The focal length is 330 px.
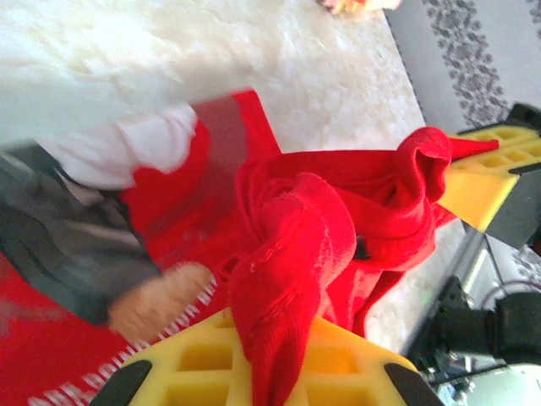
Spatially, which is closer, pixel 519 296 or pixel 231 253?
pixel 231 253

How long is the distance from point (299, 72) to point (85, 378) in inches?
13.44

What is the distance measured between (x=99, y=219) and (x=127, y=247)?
0.023 meters

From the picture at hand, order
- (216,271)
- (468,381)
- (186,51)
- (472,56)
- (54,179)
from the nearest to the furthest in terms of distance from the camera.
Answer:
(54,179), (216,271), (186,51), (468,381), (472,56)

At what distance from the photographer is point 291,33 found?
1.244ft

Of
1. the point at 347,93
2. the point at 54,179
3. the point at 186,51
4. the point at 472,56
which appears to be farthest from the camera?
the point at 472,56

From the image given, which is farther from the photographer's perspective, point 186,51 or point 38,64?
point 186,51

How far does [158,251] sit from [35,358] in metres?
0.083

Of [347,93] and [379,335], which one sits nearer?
[379,335]

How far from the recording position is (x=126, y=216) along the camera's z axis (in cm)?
20.1

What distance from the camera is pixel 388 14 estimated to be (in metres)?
0.647

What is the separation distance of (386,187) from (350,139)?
281mm

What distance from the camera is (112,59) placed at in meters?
0.233

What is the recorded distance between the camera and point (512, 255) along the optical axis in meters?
0.664

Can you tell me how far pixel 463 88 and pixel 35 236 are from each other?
0.701 metres

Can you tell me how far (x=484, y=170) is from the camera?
16.5 cm

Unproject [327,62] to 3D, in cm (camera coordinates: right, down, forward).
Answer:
(7.9, -18.1, 41.8)

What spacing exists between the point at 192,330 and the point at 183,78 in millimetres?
240

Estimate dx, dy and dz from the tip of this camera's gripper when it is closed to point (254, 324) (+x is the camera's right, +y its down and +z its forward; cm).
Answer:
(-0.3, -1.4, -3.6)

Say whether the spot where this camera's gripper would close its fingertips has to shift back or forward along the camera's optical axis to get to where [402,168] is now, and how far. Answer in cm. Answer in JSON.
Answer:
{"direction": "forward", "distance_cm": 5.6}

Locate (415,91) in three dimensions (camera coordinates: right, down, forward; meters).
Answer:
(0.306, -0.232, 0.671)

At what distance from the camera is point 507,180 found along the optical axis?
0.517 ft

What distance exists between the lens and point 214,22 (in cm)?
30.4

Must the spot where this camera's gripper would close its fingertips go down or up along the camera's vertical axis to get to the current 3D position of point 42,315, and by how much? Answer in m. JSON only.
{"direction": "down", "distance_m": 0.024}

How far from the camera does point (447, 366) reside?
443mm

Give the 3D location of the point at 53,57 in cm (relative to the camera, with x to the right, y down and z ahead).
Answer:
(-13.4, -9.4, 20.8)

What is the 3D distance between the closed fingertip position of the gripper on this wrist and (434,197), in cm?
12.1
